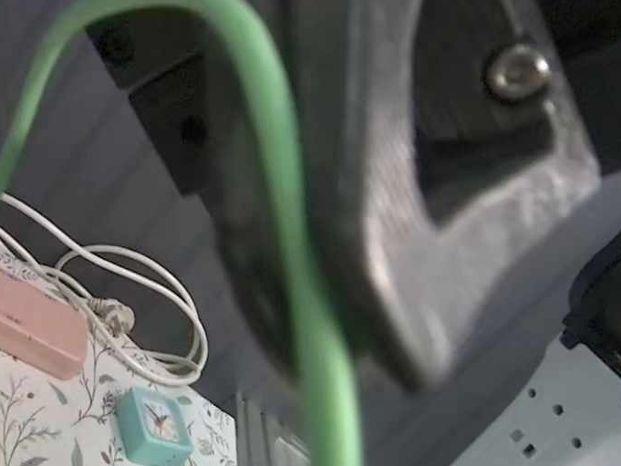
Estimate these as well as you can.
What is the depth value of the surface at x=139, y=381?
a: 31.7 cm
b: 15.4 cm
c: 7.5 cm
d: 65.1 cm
d
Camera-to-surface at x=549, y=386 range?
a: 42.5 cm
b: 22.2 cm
a
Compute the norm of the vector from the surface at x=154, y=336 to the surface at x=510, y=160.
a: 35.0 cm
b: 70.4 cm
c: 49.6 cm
b
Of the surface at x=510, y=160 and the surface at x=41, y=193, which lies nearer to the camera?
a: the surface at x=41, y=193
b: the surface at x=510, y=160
b
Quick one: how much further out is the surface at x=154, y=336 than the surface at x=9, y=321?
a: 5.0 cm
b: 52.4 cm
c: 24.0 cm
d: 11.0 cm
c
